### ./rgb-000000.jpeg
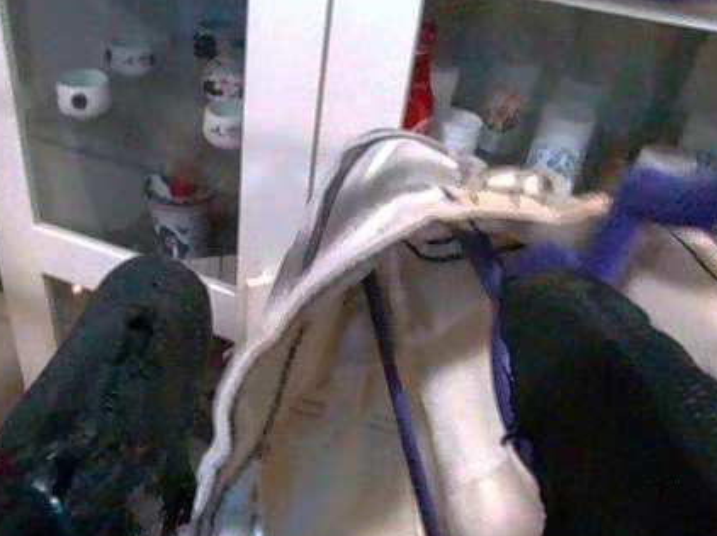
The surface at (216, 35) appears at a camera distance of seventy-five centimetres.
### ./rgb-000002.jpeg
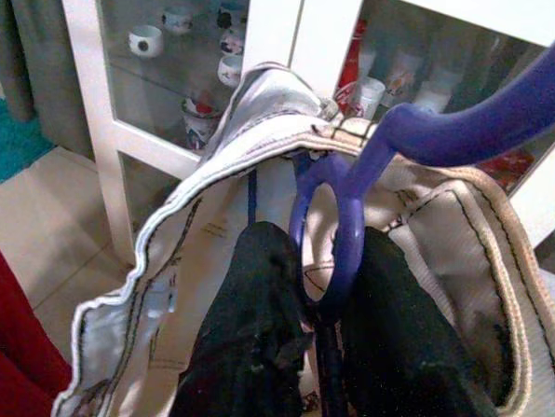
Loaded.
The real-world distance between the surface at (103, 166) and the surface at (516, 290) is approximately seventy-six centimetres.
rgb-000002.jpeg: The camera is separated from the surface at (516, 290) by eight centimetres.
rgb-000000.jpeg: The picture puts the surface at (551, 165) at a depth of sixty-two centimetres.
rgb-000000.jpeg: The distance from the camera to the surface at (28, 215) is sixty-seven centimetres.
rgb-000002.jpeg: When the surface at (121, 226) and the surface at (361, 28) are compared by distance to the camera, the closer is the surface at (361, 28).
